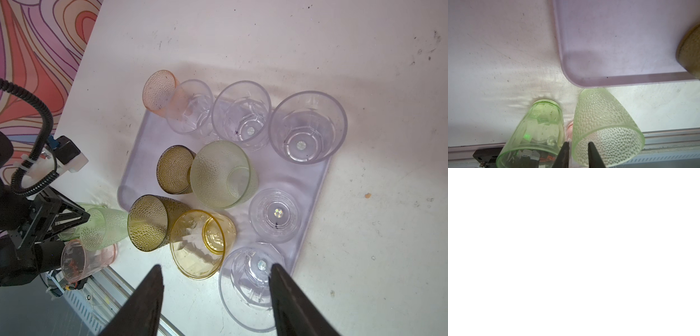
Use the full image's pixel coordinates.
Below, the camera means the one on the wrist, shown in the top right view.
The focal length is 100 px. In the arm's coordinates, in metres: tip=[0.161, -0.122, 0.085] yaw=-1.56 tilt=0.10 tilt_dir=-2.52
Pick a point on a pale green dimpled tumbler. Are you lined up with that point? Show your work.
Pale green dimpled tumbler: at (604, 121)
Going straight down, the gripper lands at: (577, 146)
Gap right in the image ≈ 0.024 m
Gap up in the image ≈ 0.024 m
Image right, in the arm's axes = (cos(yaw), sin(yaw)) = (cos(-1.56), sin(-1.56)) = (0.011, -1.000)
Image up, in the arm's axes = (-sin(yaw), cos(yaw)) = (1.000, 0.011)
Move = gap right * image right + gap up * image up = 0.024 * (0.011, -1.000) + 0.024 * (1.000, 0.011) = (0.024, -0.024) m
Target = tip + move = (0.161, -0.122) + (0.024, -0.024) = (0.185, -0.146) m
Distance to move = sqrt(0.024^2 + (-0.024)^2) = 0.034 m
Lined up (within 0.02 m)? 0.034 >= 0.02, so no
